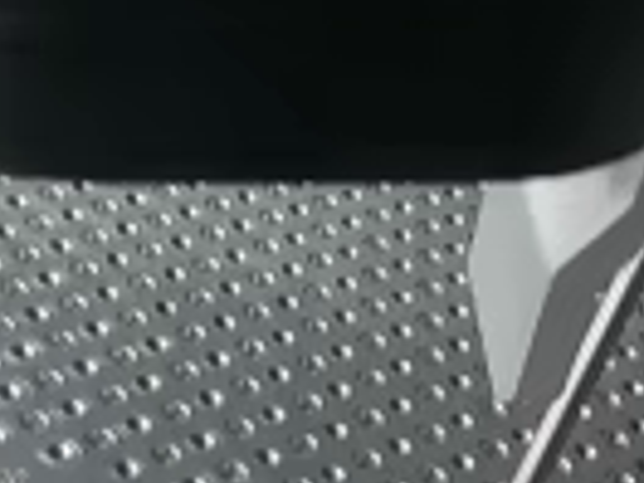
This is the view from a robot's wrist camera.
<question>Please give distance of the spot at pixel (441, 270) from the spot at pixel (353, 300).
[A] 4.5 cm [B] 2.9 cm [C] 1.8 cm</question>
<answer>[A] 4.5 cm</answer>
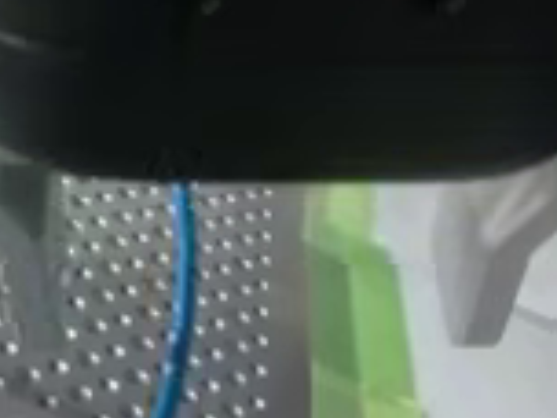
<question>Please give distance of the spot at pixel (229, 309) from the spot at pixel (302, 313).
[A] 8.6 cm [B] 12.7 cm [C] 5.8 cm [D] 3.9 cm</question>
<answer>[D] 3.9 cm</answer>
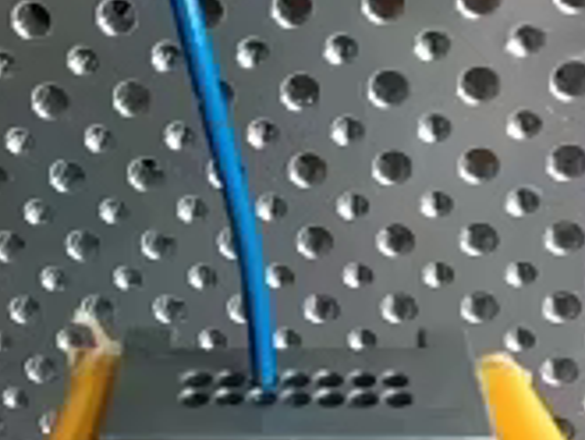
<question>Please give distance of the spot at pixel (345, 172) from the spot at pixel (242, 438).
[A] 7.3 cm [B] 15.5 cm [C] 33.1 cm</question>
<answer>[B] 15.5 cm</answer>
